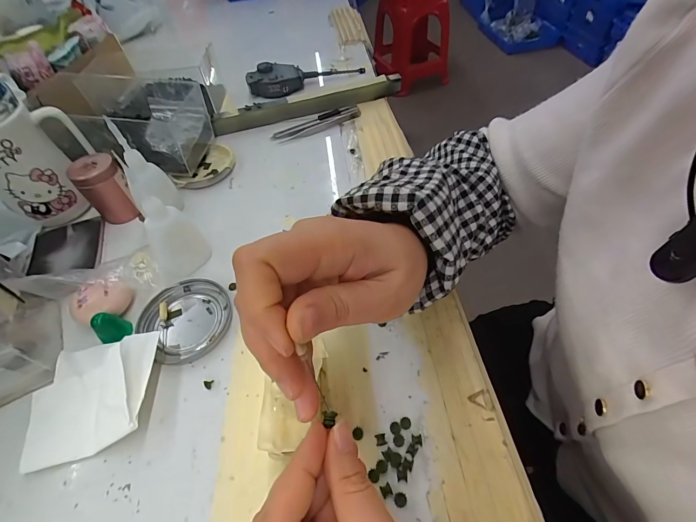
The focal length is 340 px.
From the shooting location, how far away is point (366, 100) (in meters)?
0.512

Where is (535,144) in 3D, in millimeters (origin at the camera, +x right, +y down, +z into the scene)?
(154, -96, 281)

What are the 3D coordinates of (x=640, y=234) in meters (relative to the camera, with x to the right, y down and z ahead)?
(0.174, -0.016, 0.204)

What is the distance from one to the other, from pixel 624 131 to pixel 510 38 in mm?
2606

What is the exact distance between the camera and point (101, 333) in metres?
0.283

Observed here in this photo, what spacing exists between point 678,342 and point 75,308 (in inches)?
16.81

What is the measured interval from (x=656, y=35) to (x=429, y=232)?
0.545 feet

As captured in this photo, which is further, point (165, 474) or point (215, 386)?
point (215, 386)

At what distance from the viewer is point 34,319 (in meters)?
0.303

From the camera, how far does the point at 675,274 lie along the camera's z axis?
17.4 cm

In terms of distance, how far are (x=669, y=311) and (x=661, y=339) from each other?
0.016 meters

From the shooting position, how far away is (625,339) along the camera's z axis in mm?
208

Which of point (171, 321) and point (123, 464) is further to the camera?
point (171, 321)

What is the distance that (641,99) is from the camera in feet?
0.665

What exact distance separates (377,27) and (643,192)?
7.566 ft

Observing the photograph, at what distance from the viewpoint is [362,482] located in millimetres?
149

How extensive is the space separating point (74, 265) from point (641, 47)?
19.32 inches

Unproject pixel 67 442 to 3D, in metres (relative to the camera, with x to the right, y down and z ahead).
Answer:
(-0.200, 0.129, 0.244)

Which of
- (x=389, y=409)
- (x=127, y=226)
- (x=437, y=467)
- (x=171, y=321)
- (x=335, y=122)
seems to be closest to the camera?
(x=437, y=467)

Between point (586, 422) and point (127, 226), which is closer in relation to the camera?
point (586, 422)

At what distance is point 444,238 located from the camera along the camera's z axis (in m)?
0.198

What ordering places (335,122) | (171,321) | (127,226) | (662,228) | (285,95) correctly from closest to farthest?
(662,228) → (171,321) → (127,226) → (335,122) → (285,95)

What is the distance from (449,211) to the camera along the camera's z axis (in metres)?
0.209
